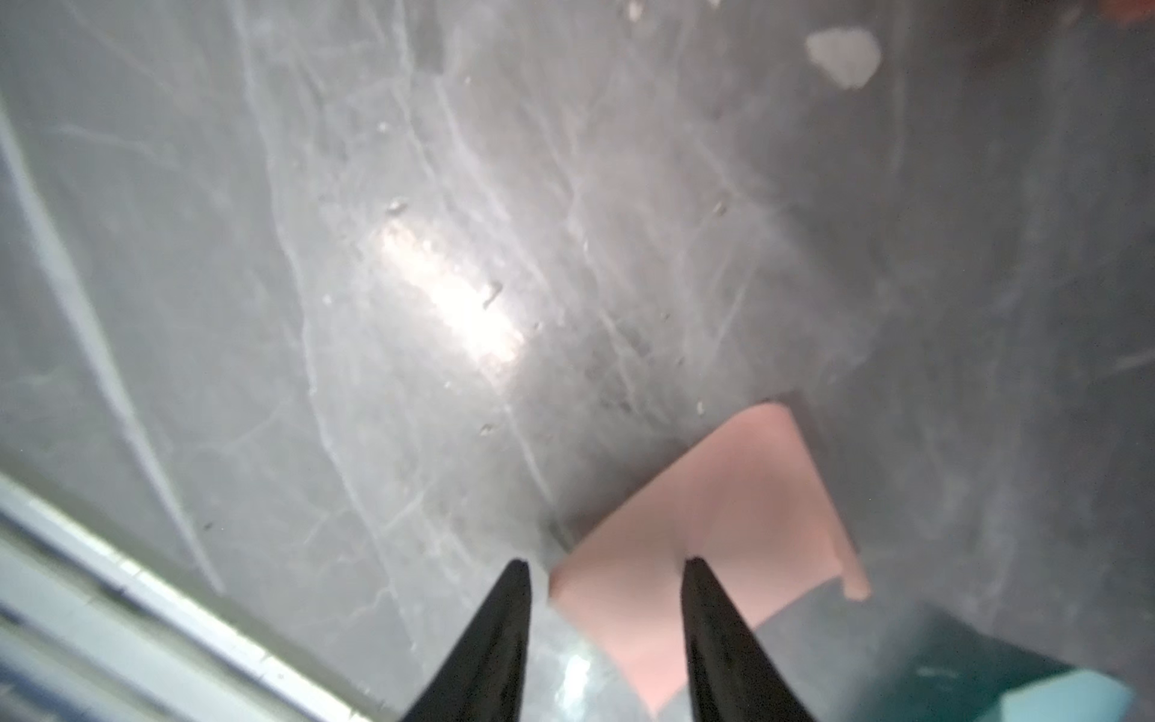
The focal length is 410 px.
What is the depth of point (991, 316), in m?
0.08
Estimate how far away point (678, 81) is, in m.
0.07
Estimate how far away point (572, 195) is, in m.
0.08
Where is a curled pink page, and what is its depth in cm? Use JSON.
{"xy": [736, 507], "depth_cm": 9.8}
